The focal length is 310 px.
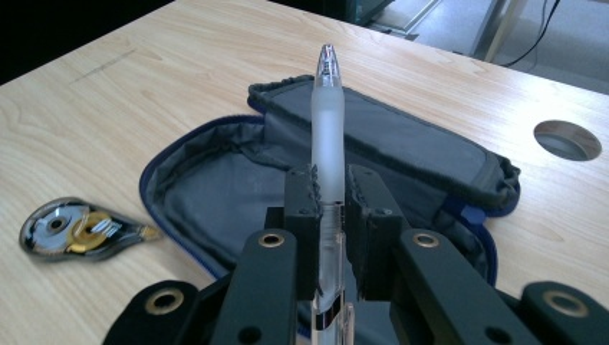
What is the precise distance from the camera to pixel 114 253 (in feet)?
0.741

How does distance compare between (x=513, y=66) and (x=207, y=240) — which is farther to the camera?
(x=513, y=66)

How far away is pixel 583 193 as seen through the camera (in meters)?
0.235

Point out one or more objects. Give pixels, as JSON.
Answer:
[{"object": "pen", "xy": [329, 135]}]

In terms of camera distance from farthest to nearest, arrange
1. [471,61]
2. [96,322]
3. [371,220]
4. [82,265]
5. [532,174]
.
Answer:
[471,61], [532,174], [82,265], [96,322], [371,220]

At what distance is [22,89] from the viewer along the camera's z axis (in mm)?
365

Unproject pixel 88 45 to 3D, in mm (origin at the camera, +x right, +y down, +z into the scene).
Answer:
(-296, -174, 425)

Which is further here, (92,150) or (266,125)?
(92,150)

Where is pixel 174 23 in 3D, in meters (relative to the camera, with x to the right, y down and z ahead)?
(-0.187, -0.215, 0.450)

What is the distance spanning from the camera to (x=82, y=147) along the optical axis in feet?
0.977

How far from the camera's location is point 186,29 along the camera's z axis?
0.437 metres

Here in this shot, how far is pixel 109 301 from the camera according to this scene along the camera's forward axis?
20.5 cm

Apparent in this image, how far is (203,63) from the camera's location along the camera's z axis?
1.240ft

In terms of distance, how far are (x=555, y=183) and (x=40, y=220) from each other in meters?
0.393

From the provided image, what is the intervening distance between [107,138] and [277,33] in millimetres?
244

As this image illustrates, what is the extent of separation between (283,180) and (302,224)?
17.4cm

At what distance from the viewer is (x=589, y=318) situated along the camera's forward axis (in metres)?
0.051

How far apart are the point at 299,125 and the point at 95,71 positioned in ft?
1.002
